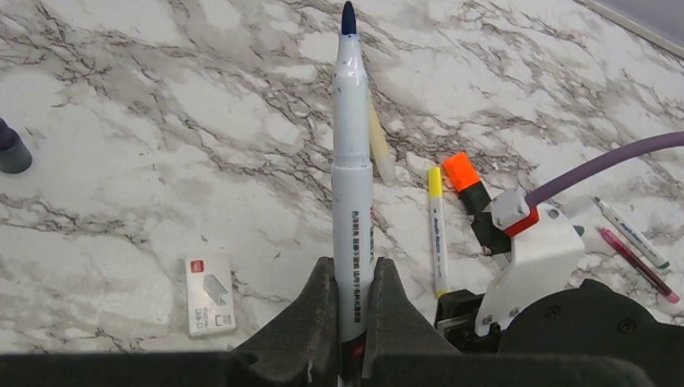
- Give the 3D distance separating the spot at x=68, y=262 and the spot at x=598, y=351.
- approx 32.2 cm
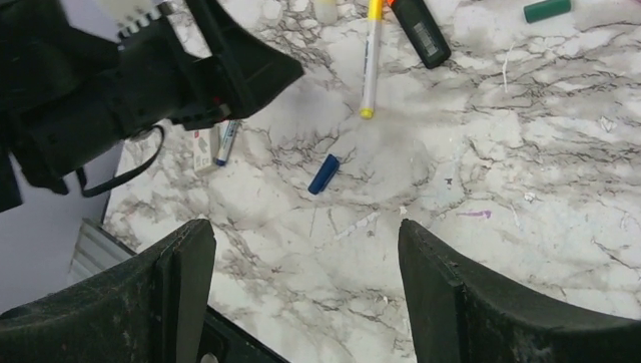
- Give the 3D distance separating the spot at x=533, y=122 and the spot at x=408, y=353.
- approx 20.4 cm
